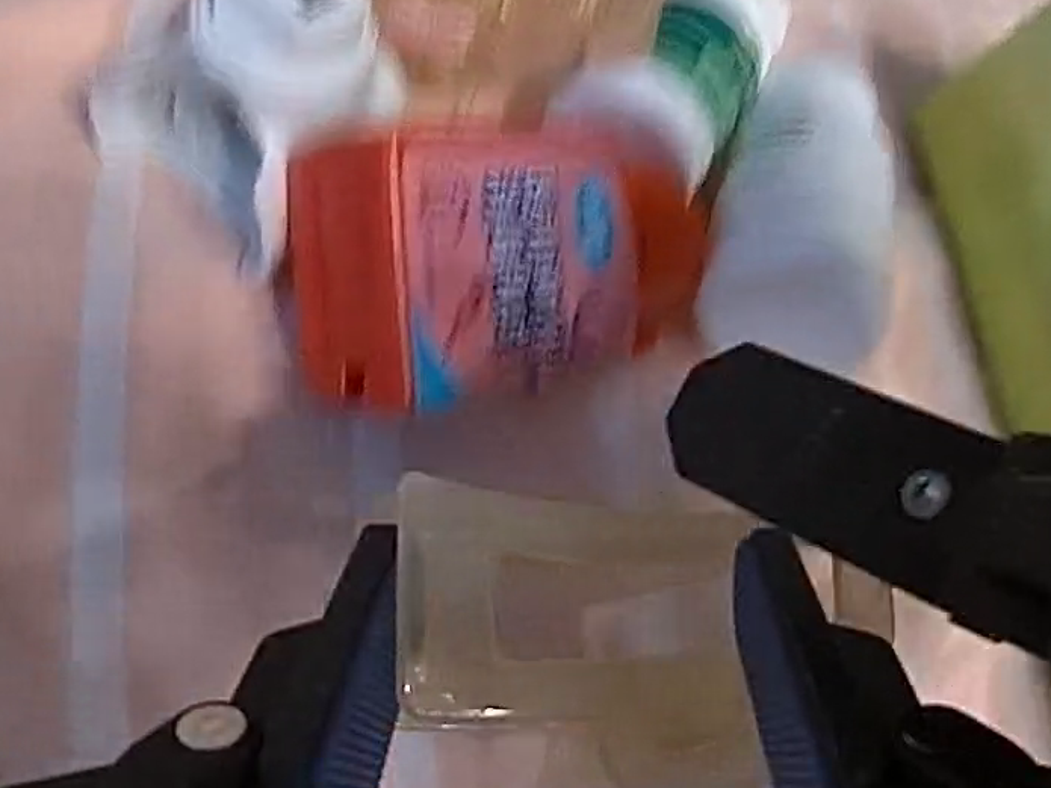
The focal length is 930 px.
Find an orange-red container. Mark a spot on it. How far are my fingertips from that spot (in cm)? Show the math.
Where the fingertips would meet: pixel (588, 563), depth ≈ 13.1 cm
Orange-red container: pixel (451, 262), depth ≈ 14.9 cm
Forward = object depth - fingertip depth = 14.9 - 13.1 = 1.8 cm
Right of the fingertips ≈ -2.2 cm
Down from the fingertips ≈ -4.4 cm
Total distance = √(forward² + right² + down²) = √(1.8² + (-2.2)² + (-4.4)²) = 5.2 cm
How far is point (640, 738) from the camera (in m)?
0.129
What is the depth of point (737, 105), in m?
0.217
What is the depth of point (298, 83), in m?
0.159
